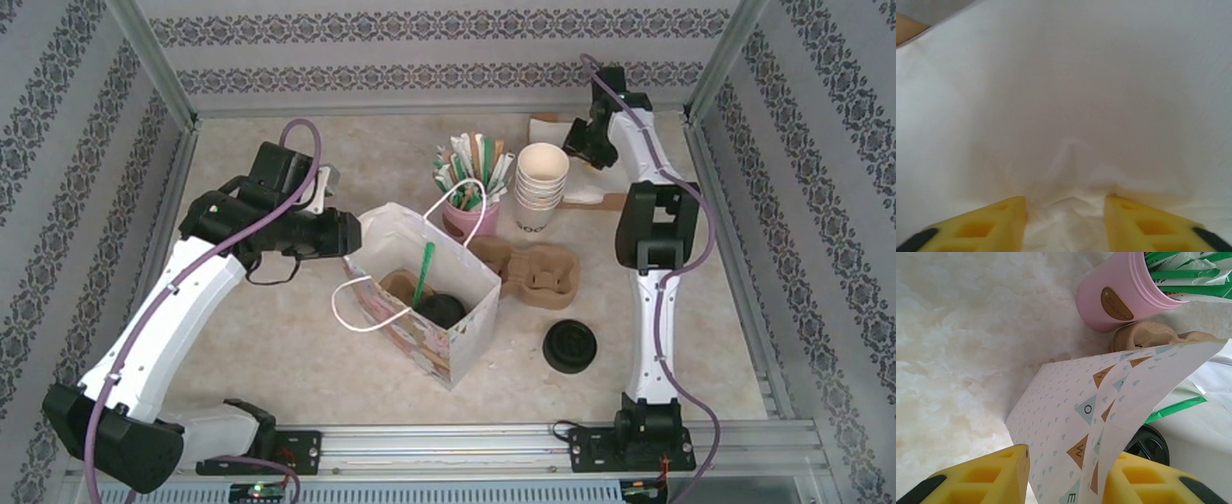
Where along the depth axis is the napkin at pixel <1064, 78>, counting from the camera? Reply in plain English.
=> I'd estimate 0.078 m.
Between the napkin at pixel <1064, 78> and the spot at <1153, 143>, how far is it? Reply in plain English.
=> About 0.041 m, straight-line.
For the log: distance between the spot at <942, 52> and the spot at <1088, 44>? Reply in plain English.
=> It's about 0.063 m.
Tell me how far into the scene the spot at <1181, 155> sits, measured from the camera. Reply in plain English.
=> Depth: 0.074 m.
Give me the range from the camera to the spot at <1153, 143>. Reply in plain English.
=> Its depth is about 0.075 m.
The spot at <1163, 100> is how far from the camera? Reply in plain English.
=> About 0.071 m from the camera.
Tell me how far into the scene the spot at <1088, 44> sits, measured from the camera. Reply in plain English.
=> Roughly 0.074 m from the viewpoint.
